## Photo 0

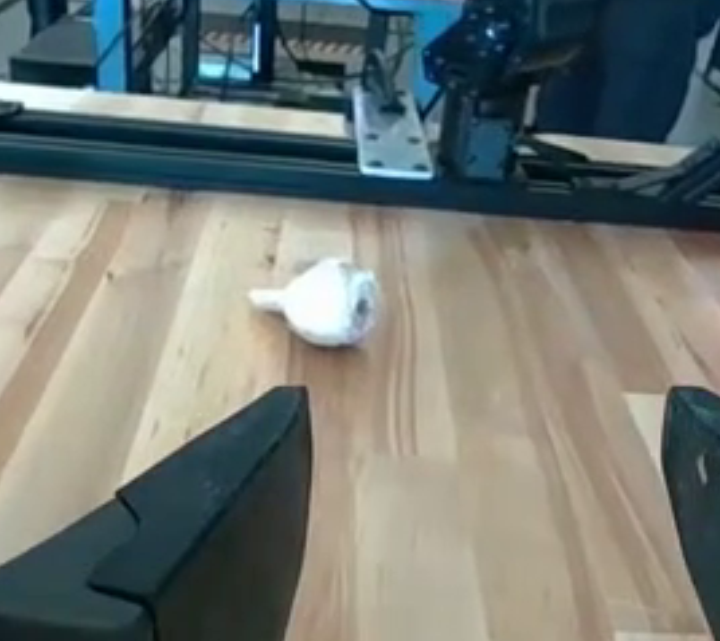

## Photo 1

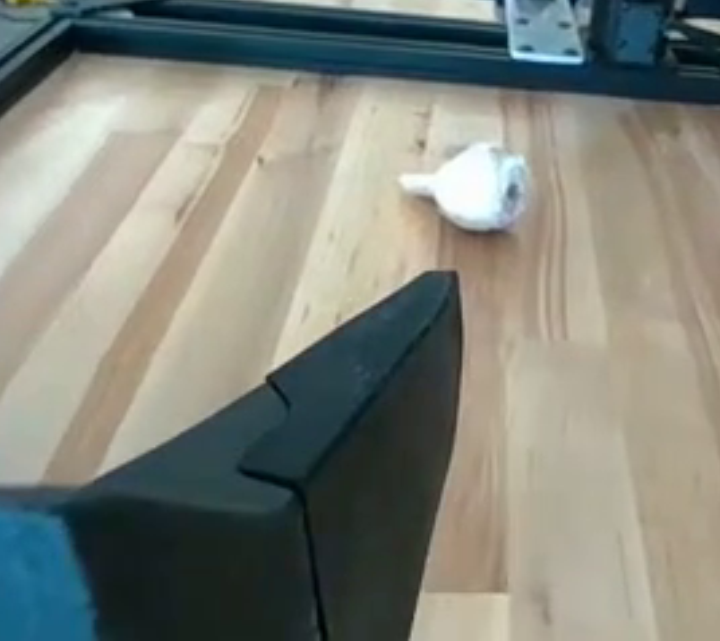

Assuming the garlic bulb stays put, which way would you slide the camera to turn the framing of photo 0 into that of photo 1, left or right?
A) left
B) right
A
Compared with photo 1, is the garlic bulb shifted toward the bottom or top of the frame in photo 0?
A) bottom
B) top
A
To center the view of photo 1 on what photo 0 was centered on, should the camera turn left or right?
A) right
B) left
A
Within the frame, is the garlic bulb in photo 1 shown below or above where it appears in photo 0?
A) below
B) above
B
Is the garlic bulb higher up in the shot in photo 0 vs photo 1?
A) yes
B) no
B
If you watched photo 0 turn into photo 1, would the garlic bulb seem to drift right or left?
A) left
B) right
B
